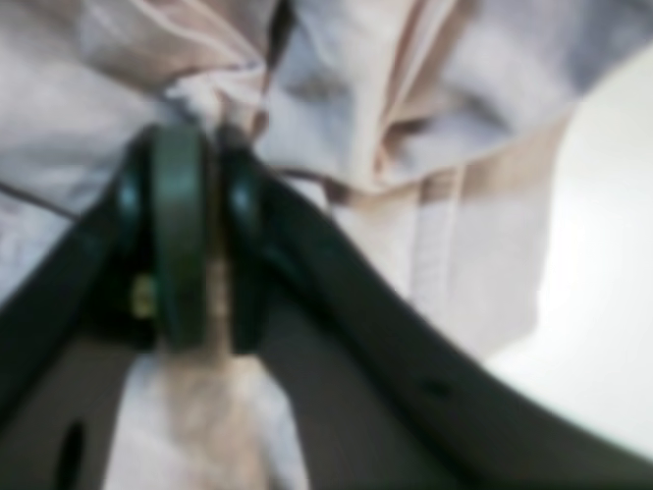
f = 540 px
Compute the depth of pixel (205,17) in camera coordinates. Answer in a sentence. In camera coordinates, pixel (205,17) has a depth of 100 mm.
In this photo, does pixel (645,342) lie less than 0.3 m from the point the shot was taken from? yes
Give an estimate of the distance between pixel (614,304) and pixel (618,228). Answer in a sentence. The actual distance between pixel (614,304) and pixel (618,228) is close to 18 mm.
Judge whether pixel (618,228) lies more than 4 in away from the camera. yes
